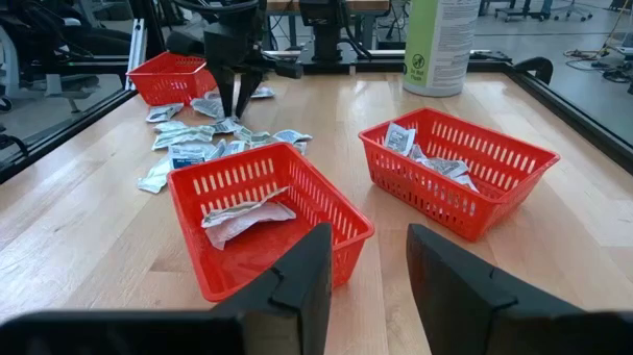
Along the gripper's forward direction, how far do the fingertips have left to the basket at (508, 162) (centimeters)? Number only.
22.1
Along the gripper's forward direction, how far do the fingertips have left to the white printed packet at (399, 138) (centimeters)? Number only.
24.5
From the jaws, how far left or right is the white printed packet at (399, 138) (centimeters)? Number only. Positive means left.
-5.7
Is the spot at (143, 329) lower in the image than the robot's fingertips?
Yes
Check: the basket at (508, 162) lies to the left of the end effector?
No
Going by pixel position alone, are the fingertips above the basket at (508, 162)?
No
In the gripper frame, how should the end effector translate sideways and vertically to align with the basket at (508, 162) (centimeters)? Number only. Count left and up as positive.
-16.0, -3.9
